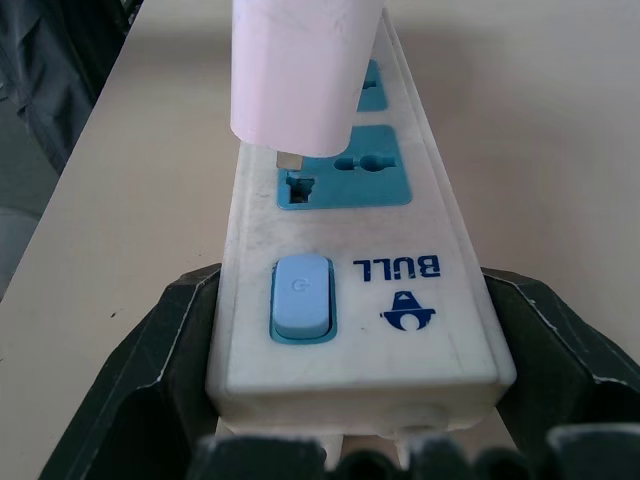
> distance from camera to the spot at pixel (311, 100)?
The spot at pixel (311, 100) sits about 0.069 metres away.
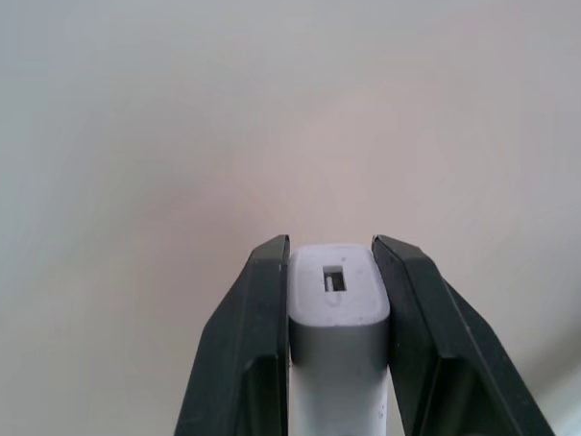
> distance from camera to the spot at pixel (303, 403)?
The spot at pixel (303, 403) sits about 0.084 metres away.
